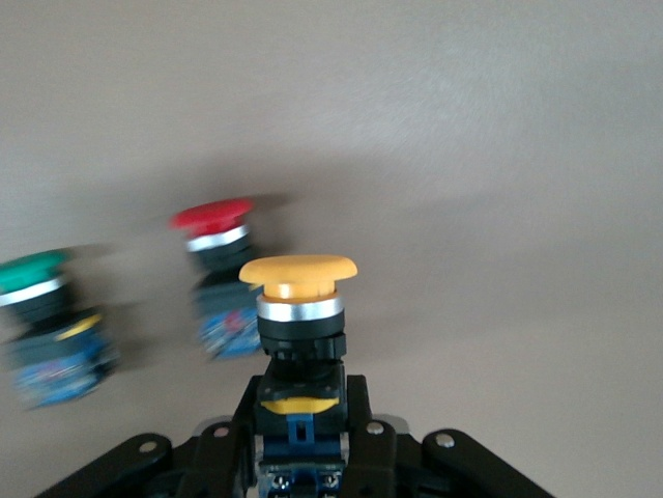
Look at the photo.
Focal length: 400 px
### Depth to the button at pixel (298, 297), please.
About 131 mm

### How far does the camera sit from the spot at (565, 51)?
About 205 mm

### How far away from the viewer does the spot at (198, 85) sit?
About 208 mm

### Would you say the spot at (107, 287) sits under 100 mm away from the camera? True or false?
False

